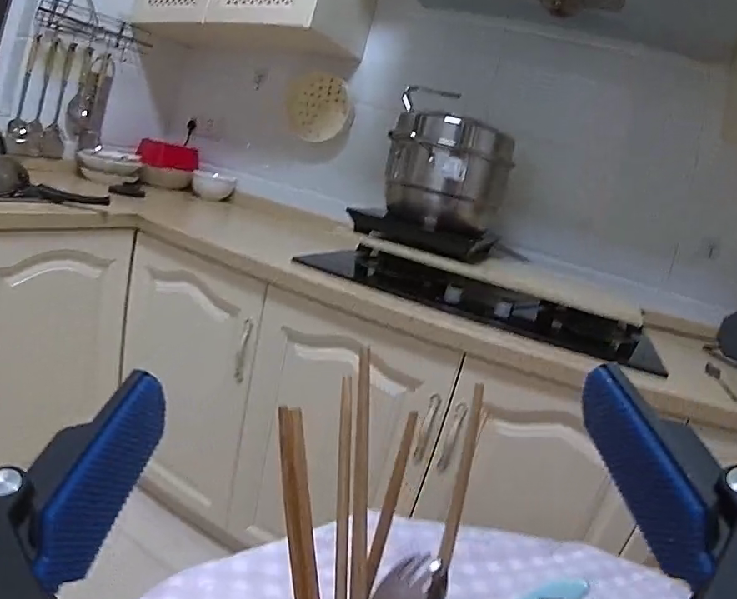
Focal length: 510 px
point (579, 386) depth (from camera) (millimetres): 771
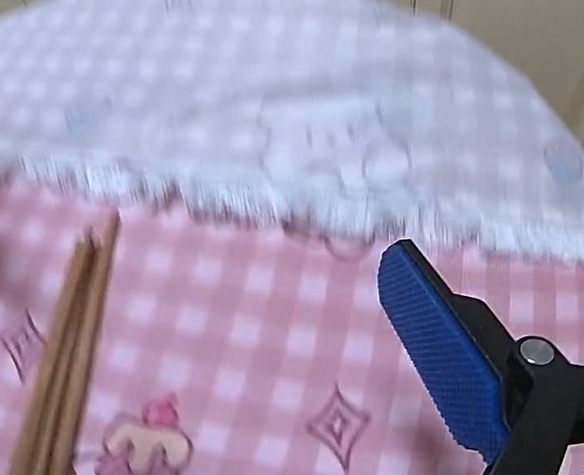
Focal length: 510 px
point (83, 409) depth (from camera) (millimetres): 199
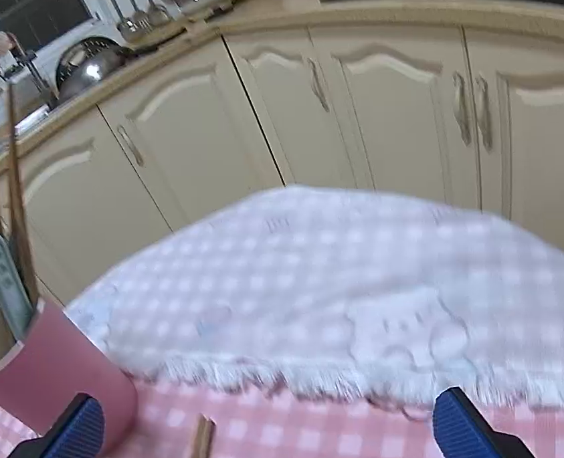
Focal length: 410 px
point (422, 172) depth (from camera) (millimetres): 881
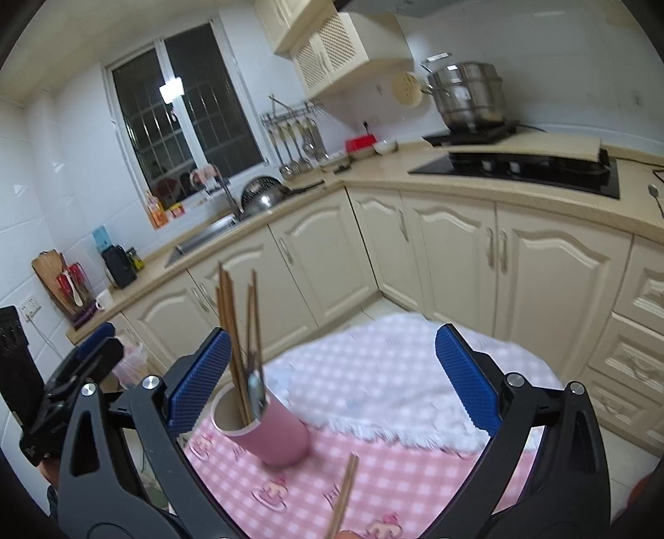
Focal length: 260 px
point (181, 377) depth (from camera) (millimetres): 71
